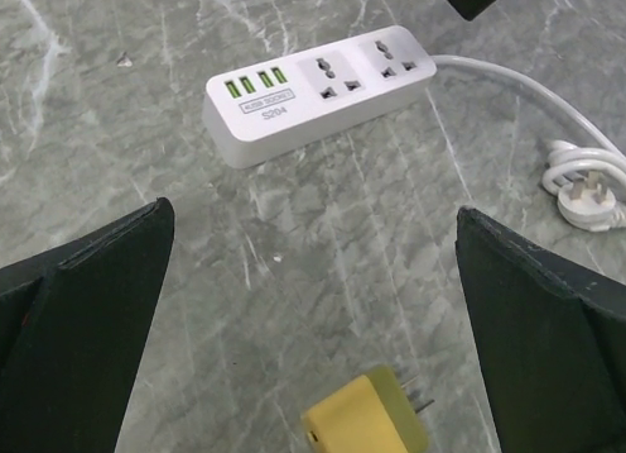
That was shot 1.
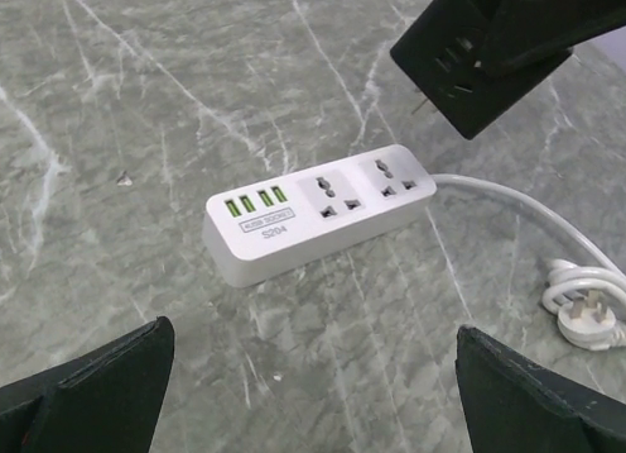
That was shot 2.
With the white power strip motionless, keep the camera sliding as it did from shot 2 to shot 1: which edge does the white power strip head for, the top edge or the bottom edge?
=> the top edge
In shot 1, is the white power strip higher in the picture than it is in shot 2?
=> yes
